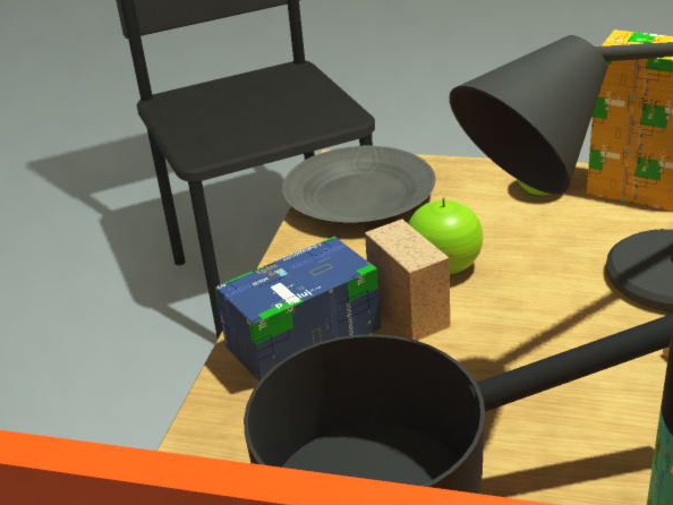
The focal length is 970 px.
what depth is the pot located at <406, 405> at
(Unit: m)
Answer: 0.78
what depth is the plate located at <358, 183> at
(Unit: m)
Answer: 1.14
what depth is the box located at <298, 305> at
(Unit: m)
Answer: 0.84
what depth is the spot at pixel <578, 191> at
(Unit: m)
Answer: 1.09
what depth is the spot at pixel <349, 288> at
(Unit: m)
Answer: 0.86
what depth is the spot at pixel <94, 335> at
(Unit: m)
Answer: 2.26
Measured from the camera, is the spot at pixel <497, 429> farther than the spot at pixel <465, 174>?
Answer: nope
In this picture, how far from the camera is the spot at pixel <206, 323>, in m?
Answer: 2.27
